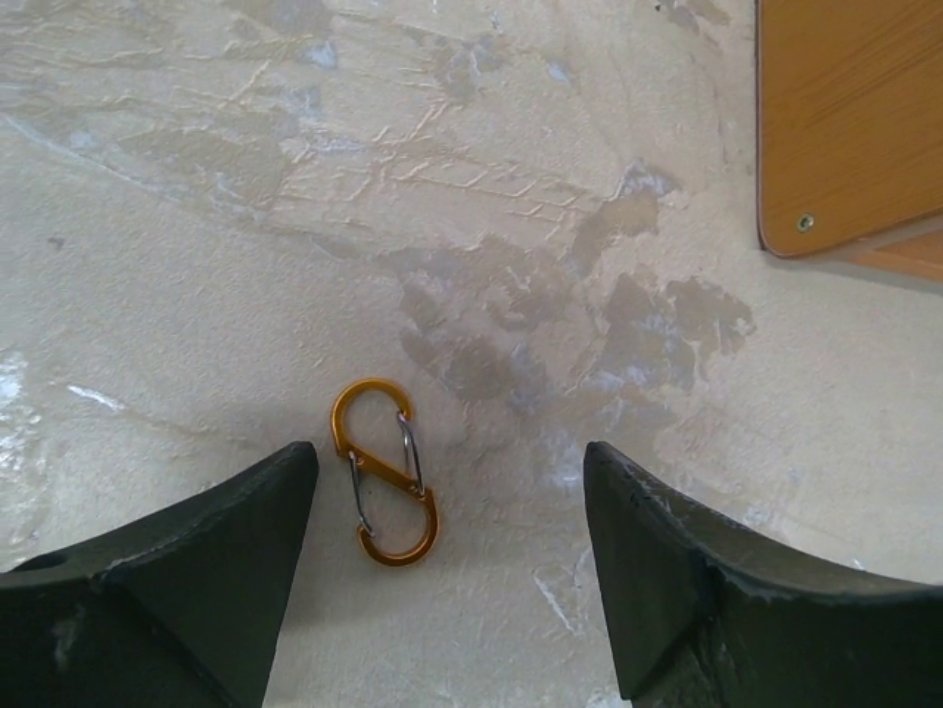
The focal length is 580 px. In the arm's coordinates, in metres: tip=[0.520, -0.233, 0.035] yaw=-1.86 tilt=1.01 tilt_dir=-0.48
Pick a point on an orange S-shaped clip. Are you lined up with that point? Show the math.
Orange S-shaped clip: pixel (361, 460)
Spot straight below the gripper: (432, 454)
Offset right in the image ≈ -0.020 m
Offset up in the image ≈ -0.002 m
Image right, in the arm's axes = (cos(yaw), sin(yaw)) = (cos(-1.86), sin(-1.86)) = (-0.285, -0.958)
Image up, in the arm's axes = (-sin(yaw), cos(yaw)) = (0.958, -0.285)
Move = offset right × image right + offset up × image up = -0.020 × (-0.285, -0.958) + (-0.002) × (0.958, -0.285) = (0.004, 0.020) m
New position = tip + move = (0.520, -0.233) + (0.004, 0.020) = (0.524, -0.213) m
Length of the move = √(0.004² + 0.020²) = 0.02040 m
Lined up (within 0.02 m)? 0.02040 ≥ 0.02, so no
